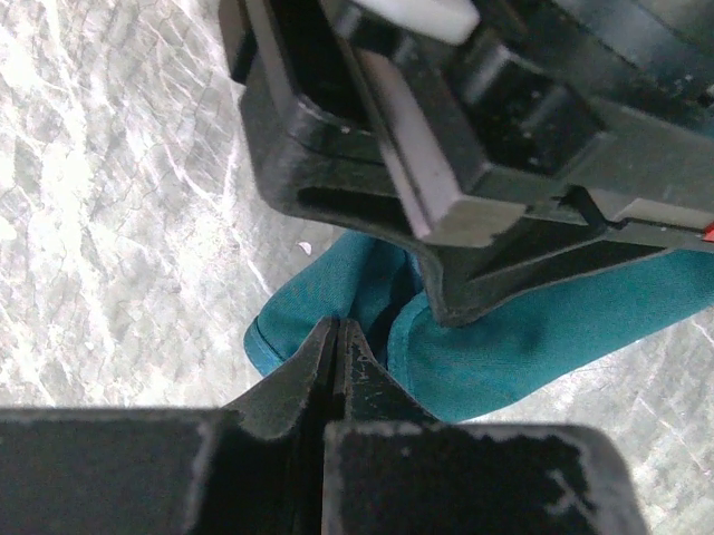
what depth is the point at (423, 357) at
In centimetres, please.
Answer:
16.2 centimetres
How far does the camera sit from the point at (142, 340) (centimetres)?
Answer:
20.9 centimetres
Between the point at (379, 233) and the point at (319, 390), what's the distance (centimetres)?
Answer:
3.2 centimetres
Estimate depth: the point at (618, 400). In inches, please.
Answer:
7.1 inches
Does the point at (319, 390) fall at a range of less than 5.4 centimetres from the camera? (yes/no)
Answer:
No
